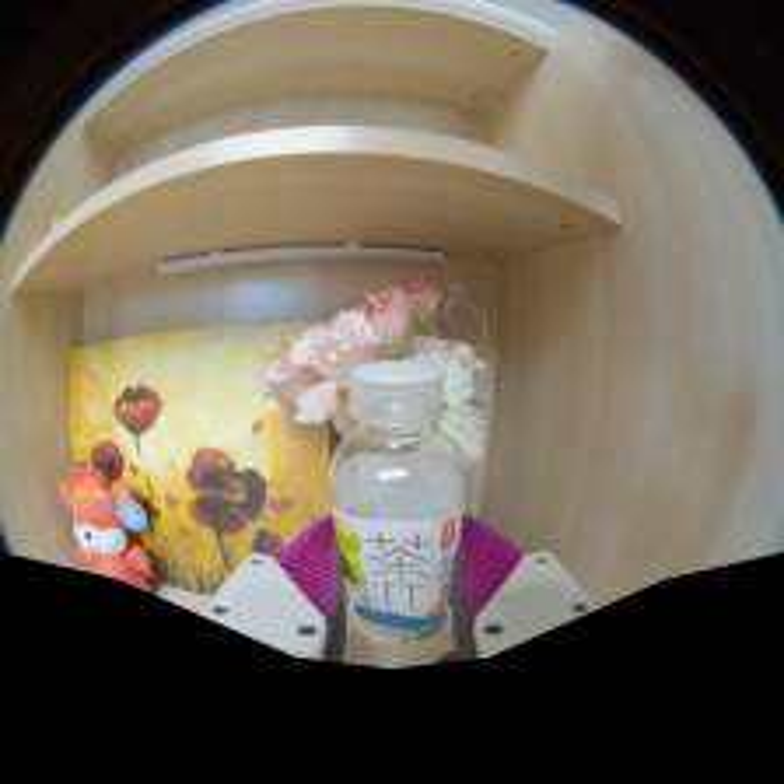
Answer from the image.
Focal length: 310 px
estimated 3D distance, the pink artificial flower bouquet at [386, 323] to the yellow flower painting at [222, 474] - 0.285 meters
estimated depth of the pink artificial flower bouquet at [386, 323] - 0.224 meters
